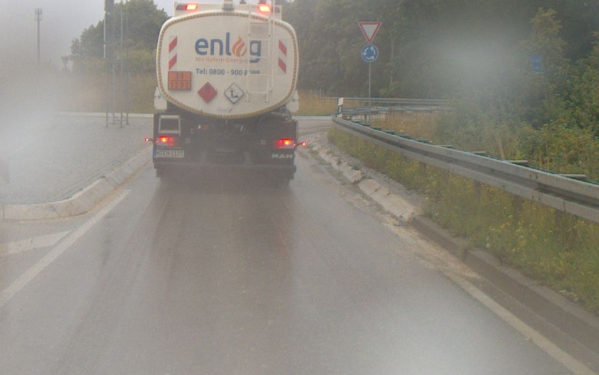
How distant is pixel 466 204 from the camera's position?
13.4 meters

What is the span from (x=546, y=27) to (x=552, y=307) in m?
68.9

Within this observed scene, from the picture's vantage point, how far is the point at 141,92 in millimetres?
16676

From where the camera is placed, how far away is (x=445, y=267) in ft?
33.6

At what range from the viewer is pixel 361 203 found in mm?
16476

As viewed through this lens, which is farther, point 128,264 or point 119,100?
point 128,264

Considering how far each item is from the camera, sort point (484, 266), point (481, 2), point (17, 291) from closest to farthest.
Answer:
point (484, 266) < point (17, 291) < point (481, 2)

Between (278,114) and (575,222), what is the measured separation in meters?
7.64

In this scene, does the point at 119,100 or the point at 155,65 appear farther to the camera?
the point at 155,65

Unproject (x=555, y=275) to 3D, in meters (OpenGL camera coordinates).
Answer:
(2.05, -0.67, -8.49)

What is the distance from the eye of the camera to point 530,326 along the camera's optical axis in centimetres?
755

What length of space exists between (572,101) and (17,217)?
2852cm

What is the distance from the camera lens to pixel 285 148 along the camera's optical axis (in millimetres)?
16662

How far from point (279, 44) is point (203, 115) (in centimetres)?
169

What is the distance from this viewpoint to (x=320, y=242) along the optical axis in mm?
16787

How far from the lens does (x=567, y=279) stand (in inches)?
329

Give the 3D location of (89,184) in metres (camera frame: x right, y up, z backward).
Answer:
(-2.87, 0.03, -13.73)

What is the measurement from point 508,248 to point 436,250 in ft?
5.73

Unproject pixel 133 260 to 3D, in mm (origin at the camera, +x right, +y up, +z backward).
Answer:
(-2268, -958, -13840)

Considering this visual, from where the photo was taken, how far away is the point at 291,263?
16848 millimetres

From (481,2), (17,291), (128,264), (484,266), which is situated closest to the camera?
(484,266)

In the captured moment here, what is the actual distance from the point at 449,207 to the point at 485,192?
1.40 metres

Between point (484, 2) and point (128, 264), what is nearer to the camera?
point (128, 264)
